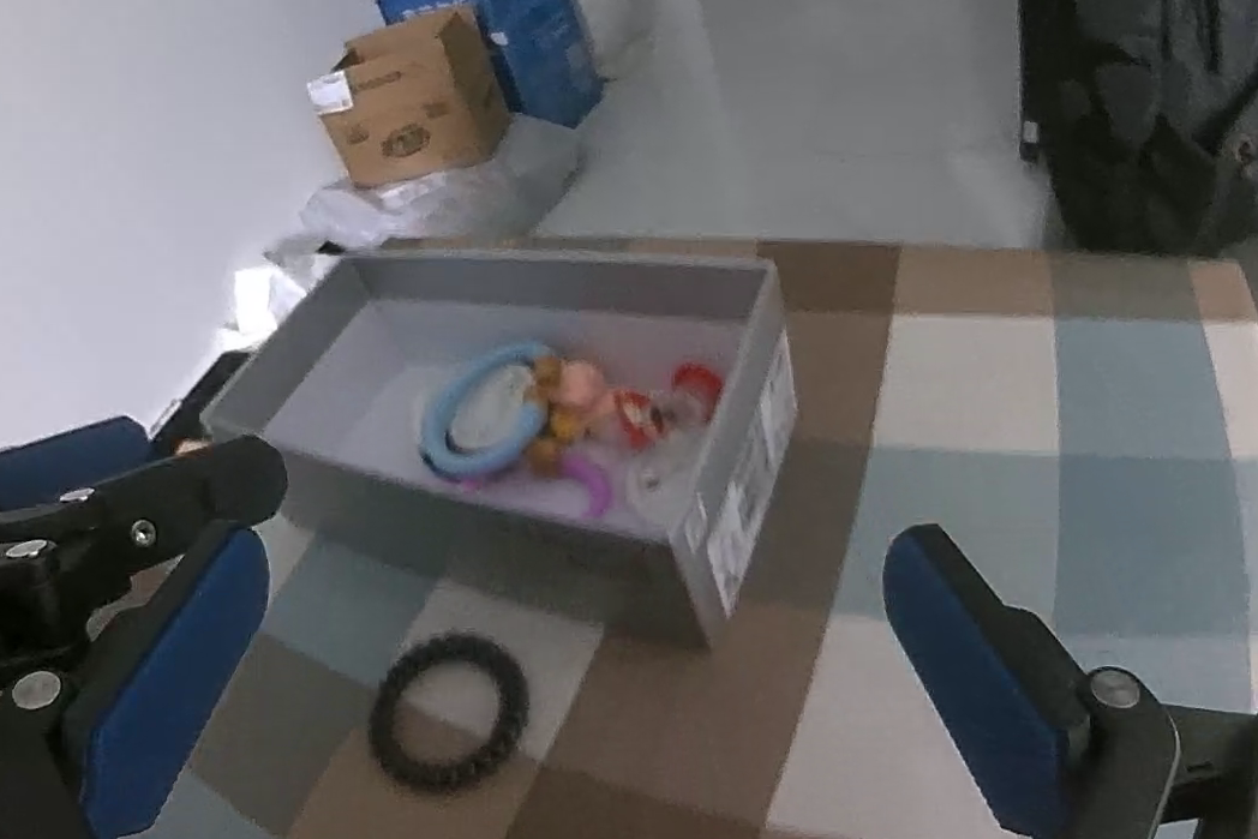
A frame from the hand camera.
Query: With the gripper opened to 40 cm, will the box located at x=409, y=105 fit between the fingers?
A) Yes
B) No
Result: A
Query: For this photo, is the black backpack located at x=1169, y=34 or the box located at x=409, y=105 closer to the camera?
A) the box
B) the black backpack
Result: B
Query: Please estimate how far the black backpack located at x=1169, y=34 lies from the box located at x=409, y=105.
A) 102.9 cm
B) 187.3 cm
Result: A
